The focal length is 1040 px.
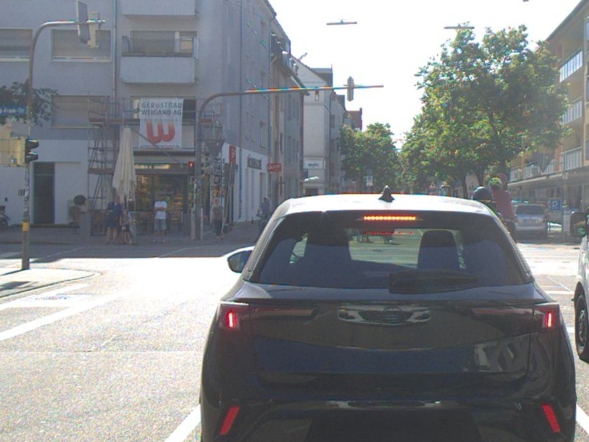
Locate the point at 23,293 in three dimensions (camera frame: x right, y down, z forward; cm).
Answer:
(-452, 116, 1822)

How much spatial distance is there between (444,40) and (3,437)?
52149 millimetres

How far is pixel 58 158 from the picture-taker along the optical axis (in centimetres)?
4806

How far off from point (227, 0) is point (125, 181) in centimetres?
1025

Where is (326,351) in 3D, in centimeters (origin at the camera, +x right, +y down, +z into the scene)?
(14, 54, 456)

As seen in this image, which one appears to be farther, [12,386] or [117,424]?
[12,386]

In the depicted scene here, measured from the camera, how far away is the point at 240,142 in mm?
52117

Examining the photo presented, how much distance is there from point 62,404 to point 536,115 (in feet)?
153

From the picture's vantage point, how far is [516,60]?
52628mm

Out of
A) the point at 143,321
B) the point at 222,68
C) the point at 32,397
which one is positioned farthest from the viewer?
the point at 222,68

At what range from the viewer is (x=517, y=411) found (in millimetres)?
4546

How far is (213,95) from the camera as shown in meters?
47.4

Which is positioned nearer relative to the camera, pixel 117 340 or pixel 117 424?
pixel 117 424

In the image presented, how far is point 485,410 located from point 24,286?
15.7m

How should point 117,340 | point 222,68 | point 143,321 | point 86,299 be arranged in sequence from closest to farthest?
point 117,340, point 143,321, point 86,299, point 222,68

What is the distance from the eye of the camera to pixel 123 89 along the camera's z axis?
157 ft

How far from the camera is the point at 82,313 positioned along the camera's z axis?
14.9 metres

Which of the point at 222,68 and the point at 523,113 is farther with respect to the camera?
the point at 523,113

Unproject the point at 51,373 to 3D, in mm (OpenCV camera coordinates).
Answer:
(-2158, 1299, 9697)

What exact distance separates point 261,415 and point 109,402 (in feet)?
12.6

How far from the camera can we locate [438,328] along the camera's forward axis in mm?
4482

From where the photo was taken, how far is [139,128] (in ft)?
152

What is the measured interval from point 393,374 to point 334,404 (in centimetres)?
31
